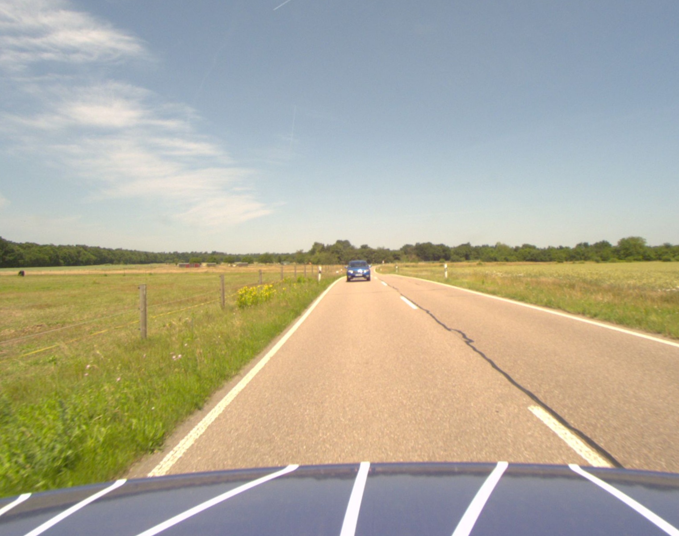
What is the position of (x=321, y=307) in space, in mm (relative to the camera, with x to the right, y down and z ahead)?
(-540, 1395, 14416)

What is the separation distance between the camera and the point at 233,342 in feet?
25.4

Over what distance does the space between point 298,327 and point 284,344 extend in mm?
2015

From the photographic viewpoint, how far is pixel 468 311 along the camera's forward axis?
1150cm

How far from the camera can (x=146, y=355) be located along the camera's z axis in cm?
804

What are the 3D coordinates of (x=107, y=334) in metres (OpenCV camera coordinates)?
(-6.72, 1.96, 12.53)

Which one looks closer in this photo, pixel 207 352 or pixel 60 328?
pixel 207 352

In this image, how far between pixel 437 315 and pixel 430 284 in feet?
42.0

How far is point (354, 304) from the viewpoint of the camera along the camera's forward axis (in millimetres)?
14774

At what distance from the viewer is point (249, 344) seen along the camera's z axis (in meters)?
7.31

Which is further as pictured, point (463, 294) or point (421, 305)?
point (463, 294)

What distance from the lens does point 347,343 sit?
797 cm

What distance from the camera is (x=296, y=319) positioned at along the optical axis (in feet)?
37.2

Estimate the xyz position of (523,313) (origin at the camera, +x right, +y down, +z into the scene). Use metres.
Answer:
(5.06, 1.24, 10.76)

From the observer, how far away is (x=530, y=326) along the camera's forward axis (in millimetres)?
8682

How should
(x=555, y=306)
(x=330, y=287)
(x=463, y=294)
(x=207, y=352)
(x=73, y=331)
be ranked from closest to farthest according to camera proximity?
1. (x=207, y=352)
2. (x=555, y=306)
3. (x=73, y=331)
4. (x=463, y=294)
5. (x=330, y=287)

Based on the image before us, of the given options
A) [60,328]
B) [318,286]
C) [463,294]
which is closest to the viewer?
[60,328]

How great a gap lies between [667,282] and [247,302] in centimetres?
1915

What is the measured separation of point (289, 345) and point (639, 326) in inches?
271

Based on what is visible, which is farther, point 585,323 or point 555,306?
point 555,306

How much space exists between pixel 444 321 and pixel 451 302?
14.3ft

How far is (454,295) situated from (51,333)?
46.8 feet

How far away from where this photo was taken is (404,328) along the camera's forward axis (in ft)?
30.5
